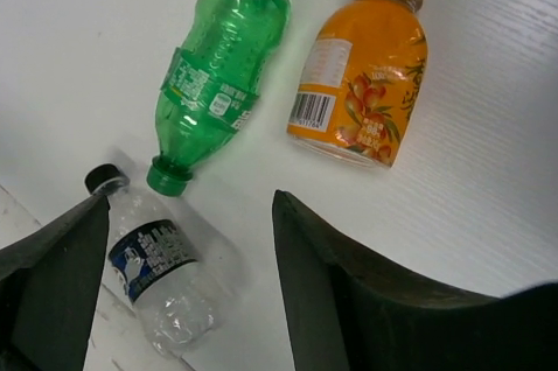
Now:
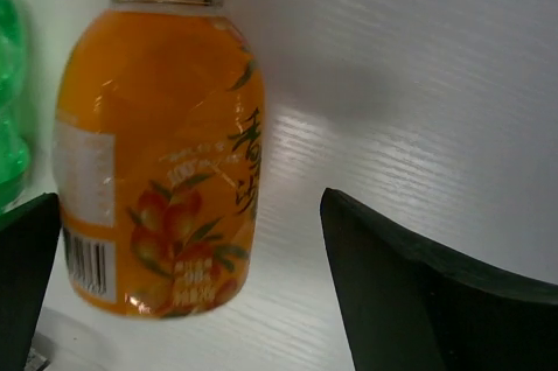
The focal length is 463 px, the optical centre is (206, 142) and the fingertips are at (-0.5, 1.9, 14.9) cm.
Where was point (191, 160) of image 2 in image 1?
[385, 69]
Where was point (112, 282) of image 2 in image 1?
[327, 119]
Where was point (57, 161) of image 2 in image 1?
[312, 58]
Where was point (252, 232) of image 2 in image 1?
[405, 128]
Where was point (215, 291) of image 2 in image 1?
[380, 146]
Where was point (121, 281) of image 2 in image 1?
[333, 118]
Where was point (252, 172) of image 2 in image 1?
[414, 90]
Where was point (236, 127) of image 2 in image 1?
[411, 63]
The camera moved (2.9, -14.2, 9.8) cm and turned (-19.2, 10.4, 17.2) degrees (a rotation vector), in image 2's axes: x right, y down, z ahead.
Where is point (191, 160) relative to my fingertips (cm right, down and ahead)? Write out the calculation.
Match in image 1: (385, 69)
Lens distortion: small
Corrected for the turn = (385, 69) rotated by (19.2, -10.4, -17.2) degrees = (256, -139)
Parallax in y = -139 - 160 = -299 px
Pixels from centre = -139 - 142 = -281 px
Depth = (focal length * move down - pixels from centre * move ahead) / parallax = (463 * (-14.2) - (-281) * 9.8) / (-299) = (-6574.6 - (-2753.8)) / (-299) = -3820.8 / (-299) = 12.8 cm
Right of the camera = (x - centre x) * depth / focal length = (191 - 206) * 12.8 / 463 = -0.4 cm
Down from the camera = (y - centre y) * depth / focal length = (160 - 142) * 12.8 / 463 = 0.5 cm
From the fingertips = (right, down, depth) - fingertips = (-0.4, 0.5, 12.8) - (-0.5, 1.9, 14.9) = (0.1, -1.4, -2.1) cm
Between the fingers? no
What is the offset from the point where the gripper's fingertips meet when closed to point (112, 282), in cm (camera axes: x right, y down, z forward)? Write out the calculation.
Match in image 1: (327, 119)
Lens distortion: small
Corrected for the turn = (327, 119) rotated by (19.2, -10.4, -17.2) degrees = (210, -66)
Parallax in y = -66 - 282 = -348 px
Pixels from centre = -66 - 142 = -208 px
Depth = (focal length * move down - pixels from centre * move ahead) / parallax = (463 * (-14.2) - (-208) * 9.8) / (-348) = (-6574.6 - (-2038.4)) / (-348) = -4536.2 / (-348) = 13.0 cm
Right of the camera = (x - centre x) * depth / focal length = (112 - 206) * 13.0 / 463 = -2.6 cm
Down from the camera = (y - centre y) * depth / focal length = (282 - 142) * 13.0 / 463 = 3.9 cm
From the fingertips = (right, down, depth) - fingertips = (-2.6, 3.9, 13.0) - (-0.5, 1.9, 14.9) = (-2.1, 2.0, -1.9) cm
Between the fingers? maybe
